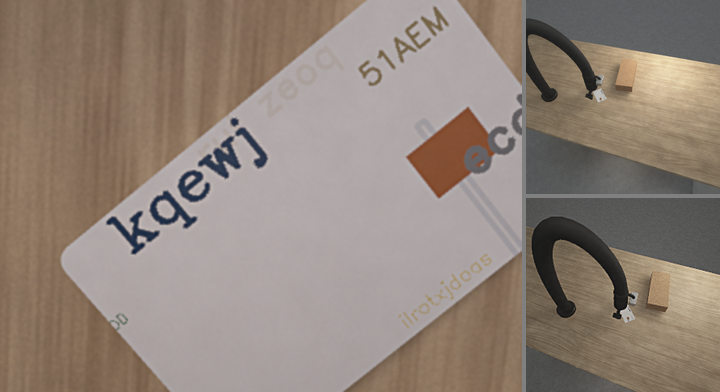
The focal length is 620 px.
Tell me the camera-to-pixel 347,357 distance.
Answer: 117 millimetres
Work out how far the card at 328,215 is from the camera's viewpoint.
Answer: 113 millimetres
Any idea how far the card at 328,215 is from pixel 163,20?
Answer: 46 millimetres
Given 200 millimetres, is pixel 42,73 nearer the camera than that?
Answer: yes
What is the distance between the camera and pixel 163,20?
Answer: 110 millimetres
